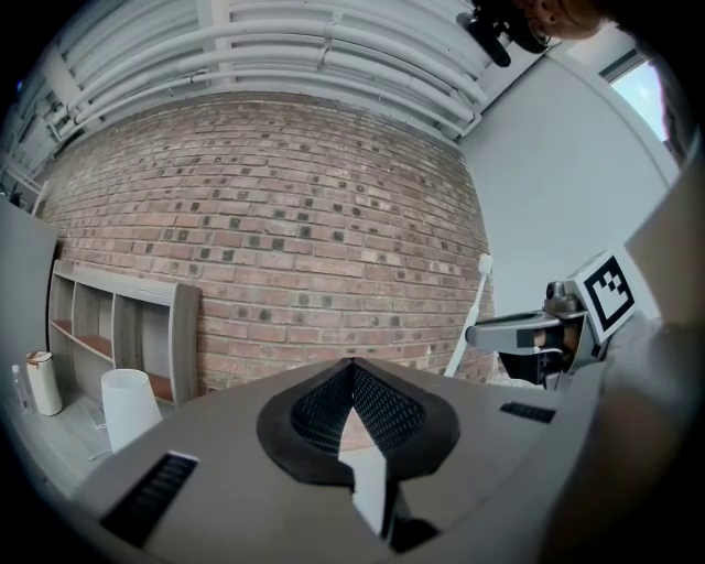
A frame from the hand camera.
[request] Give me the range from the camera to the surface at (x=259, y=368). Give it in centimeters.
[reply] 44.4
[request] Find the real distance, not the image one, between the surface at (x=259, y=368) and the surface at (x=213, y=317). Give it in centimeters.
[reply] 21.5
[request] Report the depth value at the surface at (x=477, y=280). Give it in centimeters.
[reply] 77.3
